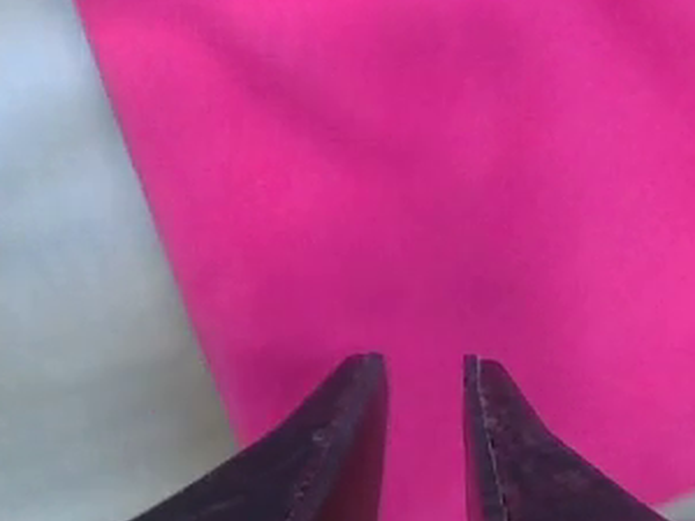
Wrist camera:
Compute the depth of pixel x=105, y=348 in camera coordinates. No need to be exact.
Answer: 19 cm
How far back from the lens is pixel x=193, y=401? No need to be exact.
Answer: 20 cm
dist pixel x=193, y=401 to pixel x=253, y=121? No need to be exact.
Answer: 6 cm
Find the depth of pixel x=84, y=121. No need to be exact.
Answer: 19 cm
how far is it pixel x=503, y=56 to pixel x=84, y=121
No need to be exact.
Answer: 8 cm
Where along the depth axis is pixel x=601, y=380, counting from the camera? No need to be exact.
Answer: 19 cm
